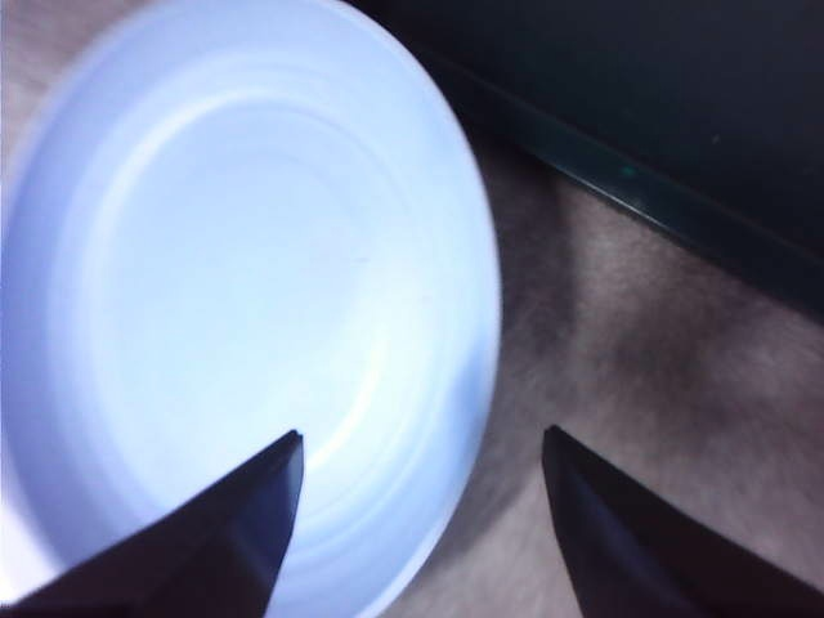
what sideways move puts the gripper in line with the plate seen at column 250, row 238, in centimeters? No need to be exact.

About 6 cm left.

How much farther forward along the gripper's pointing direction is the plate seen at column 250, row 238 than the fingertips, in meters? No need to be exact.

The plate seen at column 250, row 238 is 0.09 m ahead.

